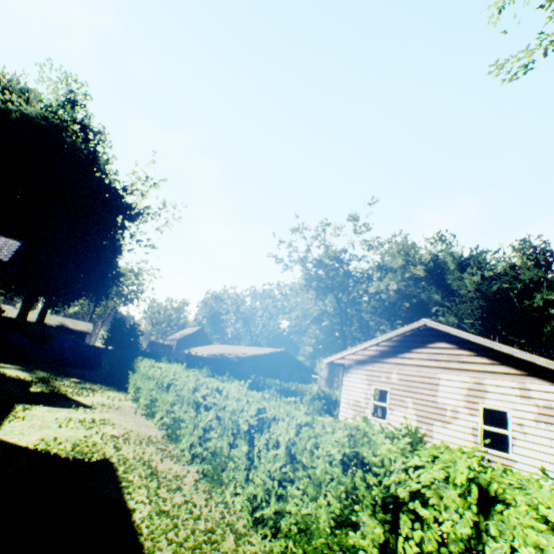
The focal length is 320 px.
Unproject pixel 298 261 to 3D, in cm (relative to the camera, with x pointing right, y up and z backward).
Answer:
(276, 200, -4339)

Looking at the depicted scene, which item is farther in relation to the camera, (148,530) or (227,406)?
(227,406)

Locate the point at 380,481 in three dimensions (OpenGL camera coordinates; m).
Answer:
(1.56, -3.11, -4.92)

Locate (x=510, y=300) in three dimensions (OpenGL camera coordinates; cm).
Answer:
(4222, -422, -6019)

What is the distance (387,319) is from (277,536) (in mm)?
71321

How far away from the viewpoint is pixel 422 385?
566 inches

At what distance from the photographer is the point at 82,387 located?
17.8m

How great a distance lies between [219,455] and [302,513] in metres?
3.14

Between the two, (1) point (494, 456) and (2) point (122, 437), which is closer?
(2) point (122, 437)

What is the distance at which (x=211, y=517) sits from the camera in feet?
19.9

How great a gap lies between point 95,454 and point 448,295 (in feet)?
222

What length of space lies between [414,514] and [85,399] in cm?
1592

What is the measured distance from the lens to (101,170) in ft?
143

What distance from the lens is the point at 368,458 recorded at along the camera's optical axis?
4532 mm

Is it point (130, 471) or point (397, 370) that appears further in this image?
point (397, 370)

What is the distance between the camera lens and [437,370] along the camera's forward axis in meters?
14.0

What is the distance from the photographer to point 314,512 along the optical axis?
501cm

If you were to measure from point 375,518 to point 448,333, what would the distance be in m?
11.5

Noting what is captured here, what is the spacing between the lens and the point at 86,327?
6442 cm

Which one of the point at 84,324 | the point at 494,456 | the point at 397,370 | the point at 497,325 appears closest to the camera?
the point at 494,456

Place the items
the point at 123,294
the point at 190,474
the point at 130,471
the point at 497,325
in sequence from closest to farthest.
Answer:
the point at 130,471 → the point at 190,474 → the point at 497,325 → the point at 123,294

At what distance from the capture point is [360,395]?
16.9 metres

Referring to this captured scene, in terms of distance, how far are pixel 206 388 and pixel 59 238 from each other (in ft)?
169
